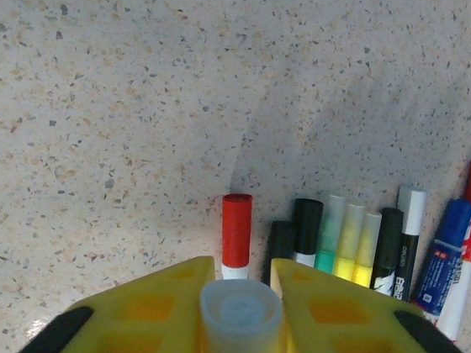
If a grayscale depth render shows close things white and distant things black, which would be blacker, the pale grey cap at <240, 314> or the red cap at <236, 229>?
the red cap
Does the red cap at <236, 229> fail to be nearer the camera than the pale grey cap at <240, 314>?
yes
